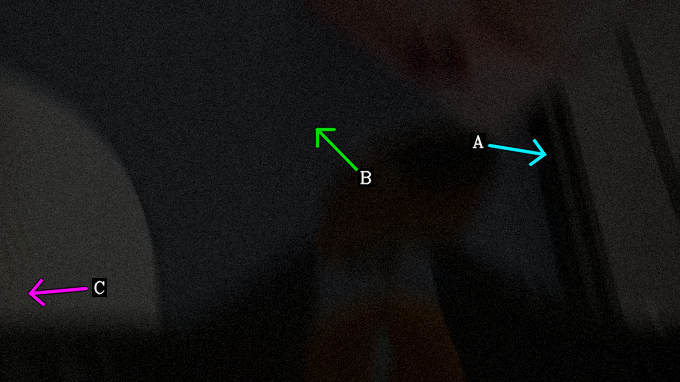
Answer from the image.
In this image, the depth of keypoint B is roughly 229 mm.
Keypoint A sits 230 mm from the camera.
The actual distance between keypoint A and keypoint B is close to 157 mm.
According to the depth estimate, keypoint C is 179 mm from the camera.
